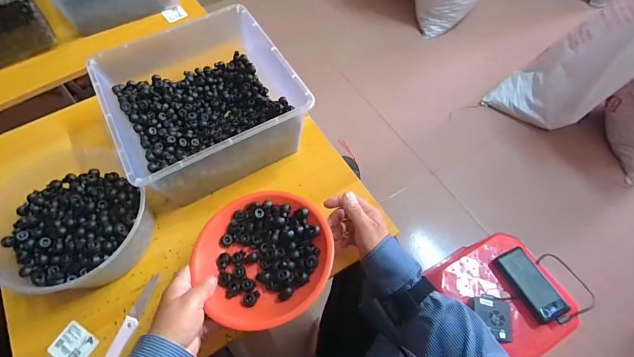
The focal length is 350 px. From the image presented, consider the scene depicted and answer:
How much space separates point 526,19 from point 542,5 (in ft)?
0.315

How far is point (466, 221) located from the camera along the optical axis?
1.146m

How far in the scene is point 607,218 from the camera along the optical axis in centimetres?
113.8

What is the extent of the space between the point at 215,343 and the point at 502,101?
1.183 metres

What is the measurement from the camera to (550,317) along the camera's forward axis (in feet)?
2.301

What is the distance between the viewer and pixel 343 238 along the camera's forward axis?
547 mm

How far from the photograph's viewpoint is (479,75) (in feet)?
4.435

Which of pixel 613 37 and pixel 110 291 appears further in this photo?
pixel 613 37

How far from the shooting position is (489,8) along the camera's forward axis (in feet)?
4.578

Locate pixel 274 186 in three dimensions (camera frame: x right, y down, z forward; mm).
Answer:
(-79, 15, 638)

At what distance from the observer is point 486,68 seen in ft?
4.379

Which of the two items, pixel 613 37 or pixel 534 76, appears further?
pixel 534 76

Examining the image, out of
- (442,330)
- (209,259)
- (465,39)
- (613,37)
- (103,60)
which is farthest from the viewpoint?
(465,39)

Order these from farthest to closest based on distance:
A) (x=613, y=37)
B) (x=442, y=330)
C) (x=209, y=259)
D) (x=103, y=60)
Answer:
(x=613, y=37)
(x=103, y=60)
(x=209, y=259)
(x=442, y=330)

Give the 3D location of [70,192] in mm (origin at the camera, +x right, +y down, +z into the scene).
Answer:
(-404, 23, 571)

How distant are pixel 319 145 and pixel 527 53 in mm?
986

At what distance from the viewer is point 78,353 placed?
20.07 inches

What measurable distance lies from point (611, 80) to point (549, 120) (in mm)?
211

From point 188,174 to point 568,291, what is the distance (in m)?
0.789

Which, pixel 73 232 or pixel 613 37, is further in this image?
pixel 613 37

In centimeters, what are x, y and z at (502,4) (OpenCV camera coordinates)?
(74.3, -69.8, 139.4)

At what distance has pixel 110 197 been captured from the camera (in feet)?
1.887

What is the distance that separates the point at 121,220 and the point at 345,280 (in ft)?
1.302
